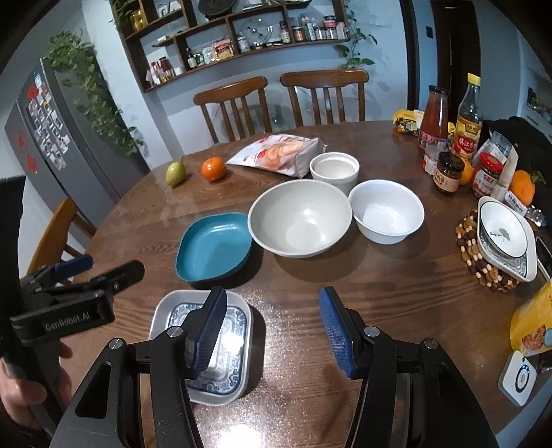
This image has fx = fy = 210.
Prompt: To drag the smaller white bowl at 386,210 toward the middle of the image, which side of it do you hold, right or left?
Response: left

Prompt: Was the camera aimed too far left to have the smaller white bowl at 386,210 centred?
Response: yes

